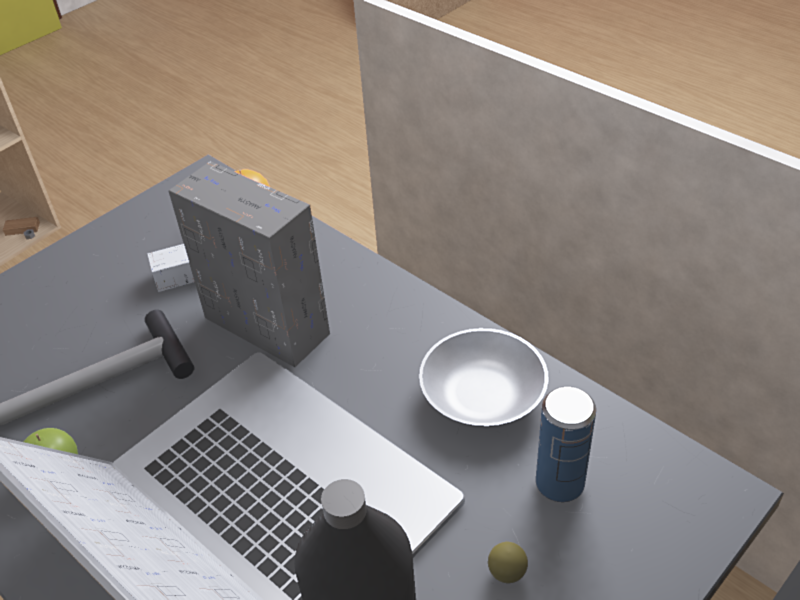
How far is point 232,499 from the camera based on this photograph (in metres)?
0.974

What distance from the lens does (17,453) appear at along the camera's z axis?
866mm

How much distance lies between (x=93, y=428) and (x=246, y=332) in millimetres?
216

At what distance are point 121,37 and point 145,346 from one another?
2538 mm

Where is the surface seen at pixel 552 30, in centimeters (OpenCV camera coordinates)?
(54.1, -95.6, 319.9)

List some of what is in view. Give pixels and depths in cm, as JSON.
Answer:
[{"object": "hammer", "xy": [106, 370], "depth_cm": 110.8}, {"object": "ball", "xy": [507, 562], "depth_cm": 87.5}]

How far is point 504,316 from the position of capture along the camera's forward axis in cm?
177.3

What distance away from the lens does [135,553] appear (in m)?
0.804

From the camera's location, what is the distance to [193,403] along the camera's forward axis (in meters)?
1.075

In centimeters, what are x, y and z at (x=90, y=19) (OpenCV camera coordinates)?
(-118.5, -107.4, 345.6)

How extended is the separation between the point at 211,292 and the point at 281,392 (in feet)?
0.539

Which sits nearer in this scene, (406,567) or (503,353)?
(406,567)

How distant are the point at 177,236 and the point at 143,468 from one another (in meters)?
0.422

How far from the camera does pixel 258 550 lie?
927 mm

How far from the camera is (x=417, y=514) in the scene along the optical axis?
948mm

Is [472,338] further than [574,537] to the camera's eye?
Yes

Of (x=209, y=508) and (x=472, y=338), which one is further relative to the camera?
(x=472, y=338)

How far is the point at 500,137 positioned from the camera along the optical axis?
59.10 inches
